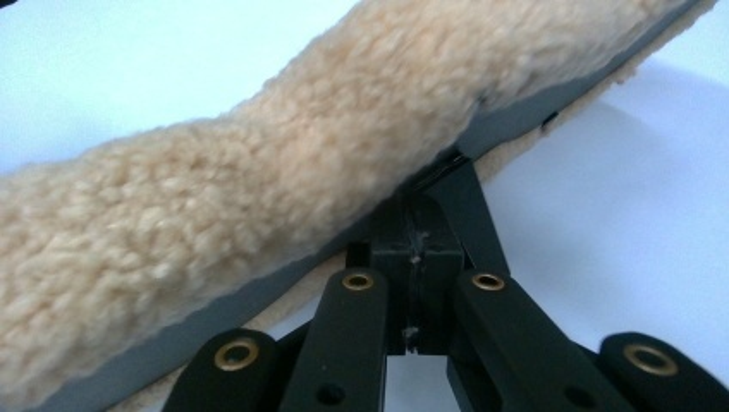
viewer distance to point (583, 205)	176 mm
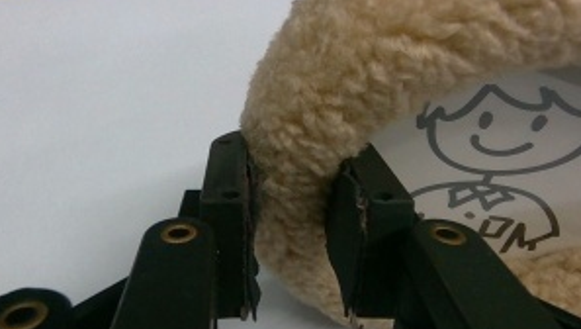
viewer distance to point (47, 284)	144 mm
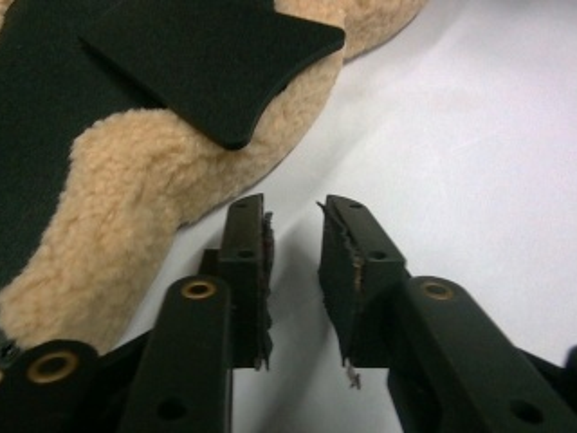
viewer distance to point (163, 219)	96 mm
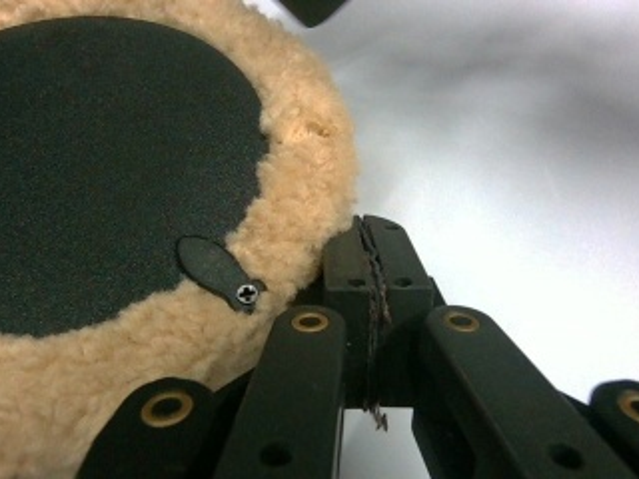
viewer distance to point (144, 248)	76 mm
